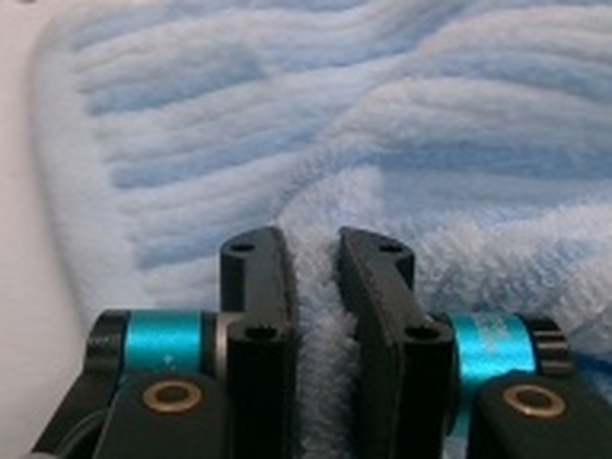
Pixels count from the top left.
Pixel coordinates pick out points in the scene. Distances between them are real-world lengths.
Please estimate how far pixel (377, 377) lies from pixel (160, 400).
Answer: approx. 27 millimetres
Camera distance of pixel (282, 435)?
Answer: approx. 79 millimetres
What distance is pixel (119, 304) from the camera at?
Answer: approx. 115 millimetres
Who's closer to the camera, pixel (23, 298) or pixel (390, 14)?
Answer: pixel (23, 298)
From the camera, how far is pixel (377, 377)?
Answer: approx. 83 millimetres
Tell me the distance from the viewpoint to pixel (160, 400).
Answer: approx. 71 millimetres
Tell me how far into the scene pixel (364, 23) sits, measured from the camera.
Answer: approx. 166 millimetres
